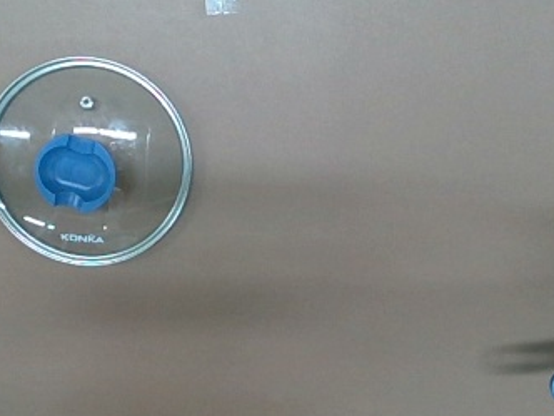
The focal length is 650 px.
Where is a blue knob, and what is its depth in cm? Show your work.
Position in the image: (74, 166)
Edges: (36, 162), (114, 184)
Apparent size = sqrt((114 - 36)^2 + (184 - 162)^2) = 81 px
True size ≈ 6.0 cm
Depth = focal length * true size / apparent size = 650 * 6.0 / 81 = 48.1 cm
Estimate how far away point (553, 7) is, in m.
0.504
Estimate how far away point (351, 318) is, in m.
0.571
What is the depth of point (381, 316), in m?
0.571
